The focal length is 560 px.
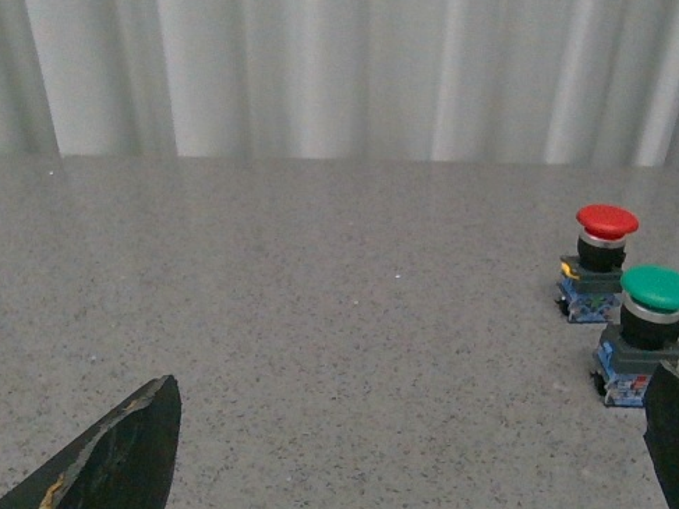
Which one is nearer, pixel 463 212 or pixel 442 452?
pixel 442 452

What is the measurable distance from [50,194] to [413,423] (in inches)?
18.87

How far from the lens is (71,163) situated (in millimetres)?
684

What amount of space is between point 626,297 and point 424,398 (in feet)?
0.400

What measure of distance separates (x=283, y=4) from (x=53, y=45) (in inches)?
10.56

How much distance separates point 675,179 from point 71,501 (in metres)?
0.734

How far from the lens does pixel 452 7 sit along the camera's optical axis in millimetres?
610

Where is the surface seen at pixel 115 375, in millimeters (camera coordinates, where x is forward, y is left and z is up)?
(332, 134, -73)

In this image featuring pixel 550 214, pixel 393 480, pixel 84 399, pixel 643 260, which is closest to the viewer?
pixel 393 480

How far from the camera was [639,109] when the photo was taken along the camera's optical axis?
26.04 inches

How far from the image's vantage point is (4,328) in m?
0.375

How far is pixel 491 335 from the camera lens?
1.206 feet

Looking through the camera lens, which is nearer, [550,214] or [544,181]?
[550,214]

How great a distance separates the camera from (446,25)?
0.620m

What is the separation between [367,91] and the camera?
0.668 metres

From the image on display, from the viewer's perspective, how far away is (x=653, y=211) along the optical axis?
55.7 cm

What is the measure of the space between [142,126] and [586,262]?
567 millimetres

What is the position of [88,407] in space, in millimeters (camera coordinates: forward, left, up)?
(307, 139, -85)

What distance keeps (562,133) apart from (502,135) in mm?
71

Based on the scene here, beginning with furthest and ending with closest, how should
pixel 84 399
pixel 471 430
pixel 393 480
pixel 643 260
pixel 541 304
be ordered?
pixel 643 260, pixel 541 304, pixel 84 399, pixel 471 430, pixel 393 480

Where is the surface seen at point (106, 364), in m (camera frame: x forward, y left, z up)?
(0.342, 0.143, -0.068)

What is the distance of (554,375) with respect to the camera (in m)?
0.331

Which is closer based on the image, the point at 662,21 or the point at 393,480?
the point at 393,480
